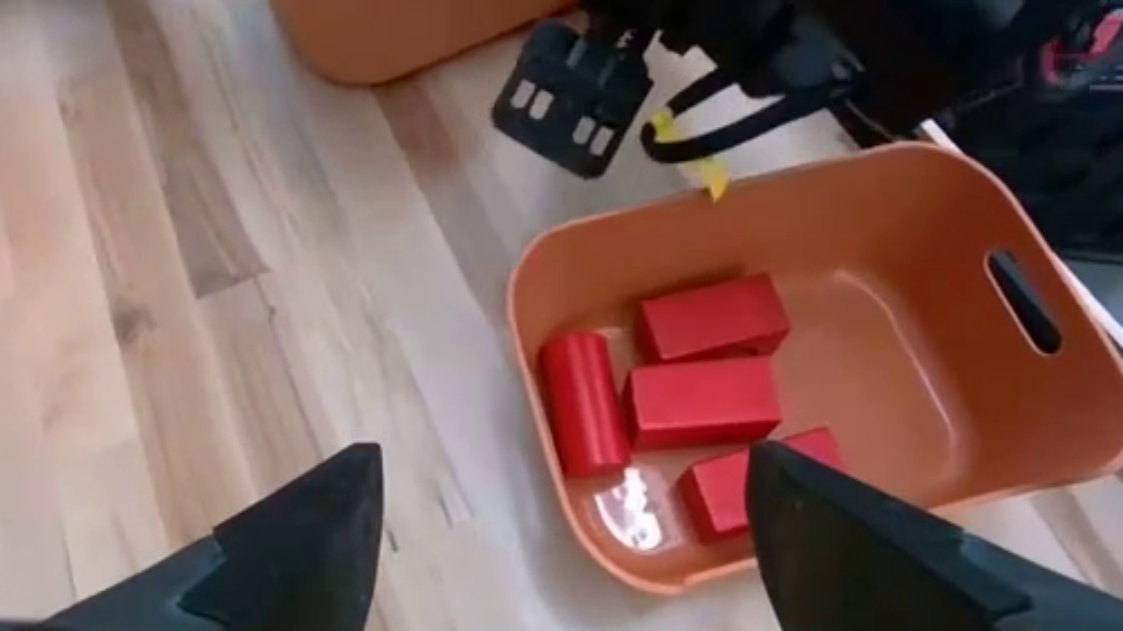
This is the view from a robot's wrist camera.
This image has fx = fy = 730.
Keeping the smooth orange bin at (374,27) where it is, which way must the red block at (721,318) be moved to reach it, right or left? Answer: left
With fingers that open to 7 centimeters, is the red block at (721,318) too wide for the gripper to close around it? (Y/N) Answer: N.
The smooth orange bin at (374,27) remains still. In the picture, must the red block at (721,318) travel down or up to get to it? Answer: up
